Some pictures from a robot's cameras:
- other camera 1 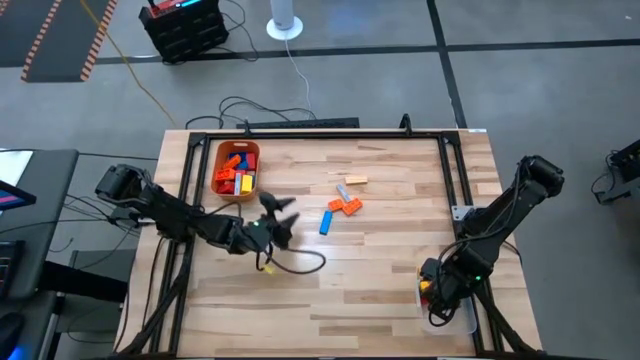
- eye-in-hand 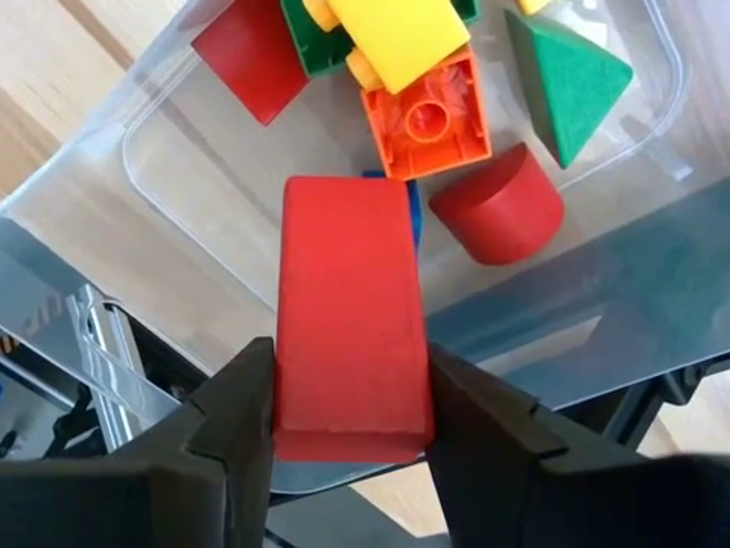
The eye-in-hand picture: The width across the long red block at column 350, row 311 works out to 28 millimeters.
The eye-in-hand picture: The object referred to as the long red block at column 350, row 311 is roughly 61 millimeters long.
